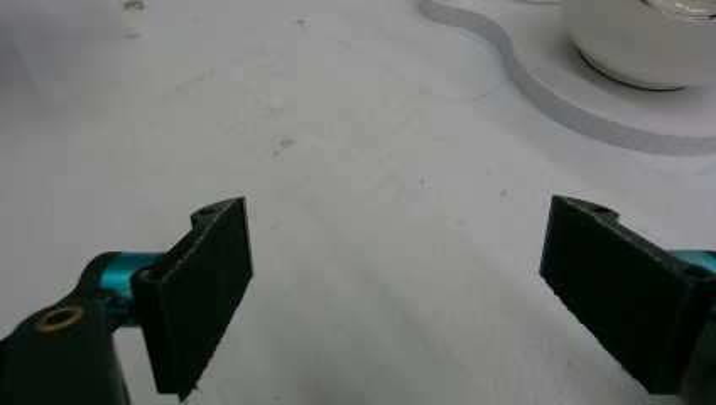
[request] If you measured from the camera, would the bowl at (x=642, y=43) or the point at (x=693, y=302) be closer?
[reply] point at (x=693, y=302)
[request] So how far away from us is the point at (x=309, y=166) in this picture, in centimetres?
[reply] 20.7
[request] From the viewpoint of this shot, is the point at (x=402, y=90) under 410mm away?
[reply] Yep
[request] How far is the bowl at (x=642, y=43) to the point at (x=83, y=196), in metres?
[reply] 0.311
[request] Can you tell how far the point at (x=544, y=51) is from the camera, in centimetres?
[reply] 25.9
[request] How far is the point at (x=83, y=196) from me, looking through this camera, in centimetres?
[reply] 19.5
